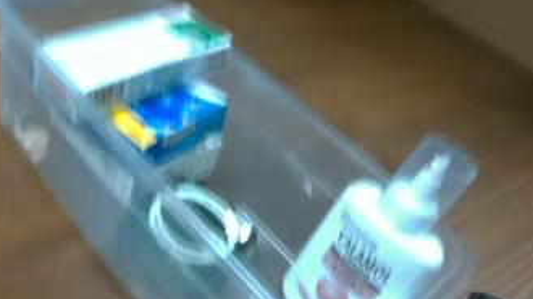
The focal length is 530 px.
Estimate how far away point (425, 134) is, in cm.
56.6
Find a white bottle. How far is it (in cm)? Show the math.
Position in the image: (364, 261)
Endpoints: (335, 205), (427, 273)
Size in pixels = sqrt((427 - 335)^2 + (273 - 205)^2) = 114 px
True size ≈ 5.8 cm
Depth = focal length * true size / size in pixels = 530 * 5.8 / 114 = 27.0 cm
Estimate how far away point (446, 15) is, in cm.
93.3
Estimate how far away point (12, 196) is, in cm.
33.7
